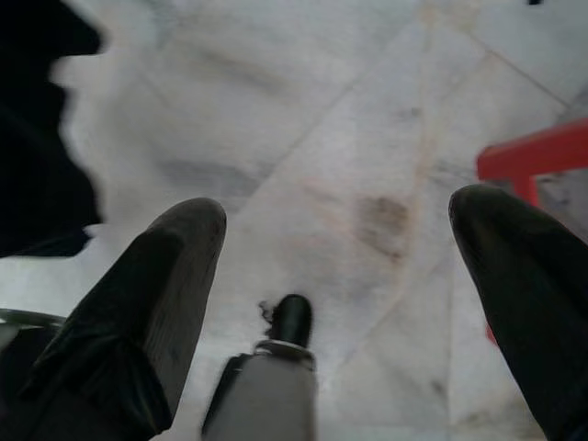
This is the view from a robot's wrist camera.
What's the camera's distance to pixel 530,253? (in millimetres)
~68 millimetres
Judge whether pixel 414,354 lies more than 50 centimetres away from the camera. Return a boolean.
true
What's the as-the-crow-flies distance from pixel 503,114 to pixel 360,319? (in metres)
~0.440 metres
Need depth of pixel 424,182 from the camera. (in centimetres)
~66.2 centimetres
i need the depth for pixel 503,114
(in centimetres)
~65.4 centimetres
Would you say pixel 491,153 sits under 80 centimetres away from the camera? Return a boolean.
true
